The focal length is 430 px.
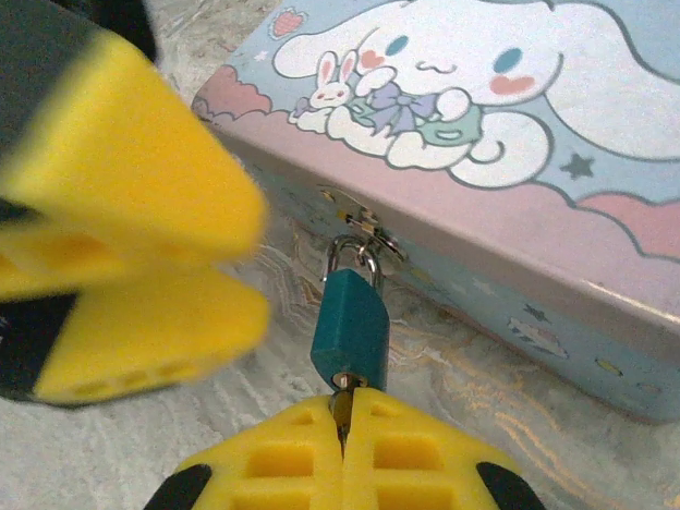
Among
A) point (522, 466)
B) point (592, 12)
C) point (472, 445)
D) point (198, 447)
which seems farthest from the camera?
point (198, 447)

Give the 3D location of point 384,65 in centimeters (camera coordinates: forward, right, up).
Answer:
(12.0, 1.2, 5.3)

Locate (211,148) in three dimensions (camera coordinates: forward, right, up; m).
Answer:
(0.076, -0.023, 0.019)

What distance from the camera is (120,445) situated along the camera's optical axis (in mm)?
186

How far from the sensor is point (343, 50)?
0.432 ft

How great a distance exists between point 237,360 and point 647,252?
156 mm

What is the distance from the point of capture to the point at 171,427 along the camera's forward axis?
18.0cm

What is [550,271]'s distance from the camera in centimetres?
7.4

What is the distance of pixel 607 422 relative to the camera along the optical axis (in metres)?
0.119

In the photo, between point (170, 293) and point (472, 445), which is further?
point (170, 293)

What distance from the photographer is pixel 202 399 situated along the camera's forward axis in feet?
0.593

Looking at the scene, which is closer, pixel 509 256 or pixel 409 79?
pixel 509 256

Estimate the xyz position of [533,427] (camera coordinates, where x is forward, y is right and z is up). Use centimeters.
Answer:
(12.6, 5.8, -5.2)

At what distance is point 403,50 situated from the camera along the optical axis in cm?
11.9

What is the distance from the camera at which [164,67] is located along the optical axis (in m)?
0.381

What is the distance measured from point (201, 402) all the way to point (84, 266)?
12.7 centimetres

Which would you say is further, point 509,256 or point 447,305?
point 447,305

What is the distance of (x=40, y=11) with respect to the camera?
6.7 centimetres

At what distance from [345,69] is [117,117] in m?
0.081

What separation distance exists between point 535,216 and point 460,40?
0.191 ft

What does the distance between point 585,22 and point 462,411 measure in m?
0.112

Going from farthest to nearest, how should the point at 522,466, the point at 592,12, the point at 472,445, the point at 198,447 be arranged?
the point at 198,447, the point at 522,466, the point at 592,12, the point at 472,445

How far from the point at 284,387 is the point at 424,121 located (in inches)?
4.50
